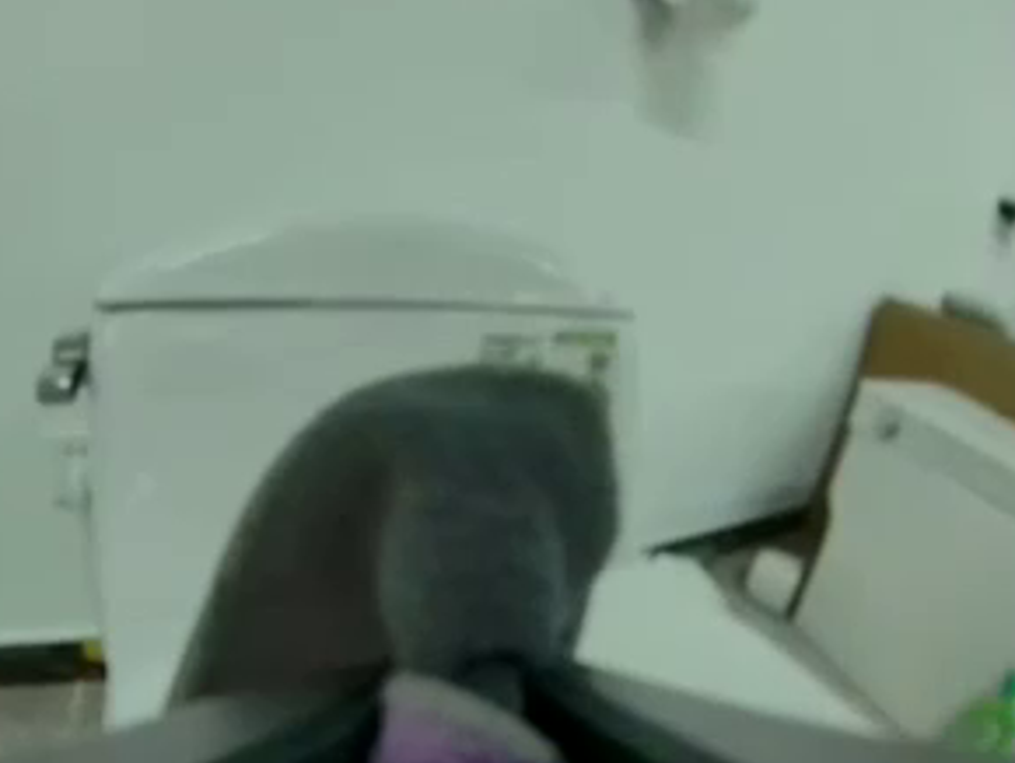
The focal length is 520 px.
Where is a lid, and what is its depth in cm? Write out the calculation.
Location: (362, 264)
Edges: (362, 306), (363, 218)
Span in pixels = sqrt((363 - 362)^2 + (306 - 218)^2) = 88 px
Real span ≈ 5.2 cm
Distance from the camera = focal length * real span / span in pixels = 520 * 5.2 / 88 = 30.7 cm
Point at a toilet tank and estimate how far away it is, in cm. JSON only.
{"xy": [222, 348], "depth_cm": 27.5}
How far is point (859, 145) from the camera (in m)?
0.829
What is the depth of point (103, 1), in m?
0.376
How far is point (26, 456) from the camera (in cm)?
49.8
